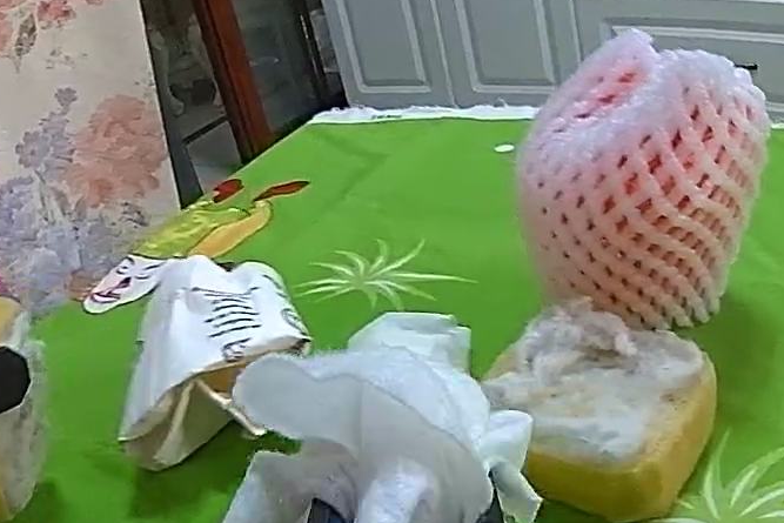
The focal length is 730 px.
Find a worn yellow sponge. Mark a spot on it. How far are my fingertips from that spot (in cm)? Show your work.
Where the fingertips would meet: at (406, 517), depth ≈ 12.9 cm
Worn yellow sponge: at (621, 402), depth ≈ 19.0 cm
Ahead = object depth − fingertip depth = 19.0 − 12.9 = 6.1 cm
Right of the fingertips ≈ 5.9 cm
Down from the fingertips ≈ -1.3 cm
Distance = √(ahead² + right² + down²) = √(6.1² + 5.9² + (-1.3)²) = 8.6 cm
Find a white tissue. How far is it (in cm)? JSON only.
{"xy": [406, 444], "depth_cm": 11.5}
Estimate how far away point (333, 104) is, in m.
2.296
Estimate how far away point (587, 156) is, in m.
0.204
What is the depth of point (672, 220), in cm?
20.1
